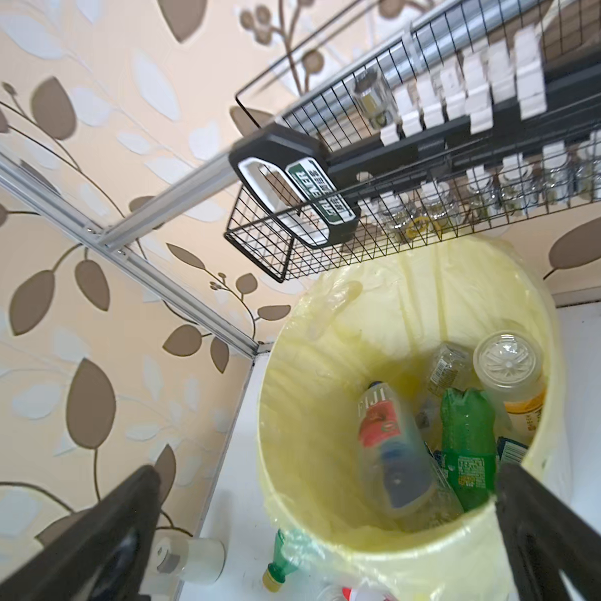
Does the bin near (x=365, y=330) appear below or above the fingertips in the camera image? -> above
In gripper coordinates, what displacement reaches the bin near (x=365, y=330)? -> right: 2.0 inches, then down: 5.9 inches, then forward: 12.1 inches
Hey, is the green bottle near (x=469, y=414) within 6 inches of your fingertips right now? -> no
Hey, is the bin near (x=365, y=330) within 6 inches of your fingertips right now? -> no
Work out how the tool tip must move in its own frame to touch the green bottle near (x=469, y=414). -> right: 6.5 inches, then down: 8.1 inches, then forward: 8.8 inches
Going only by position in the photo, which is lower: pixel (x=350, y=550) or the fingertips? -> pixel (x=350, y=550)
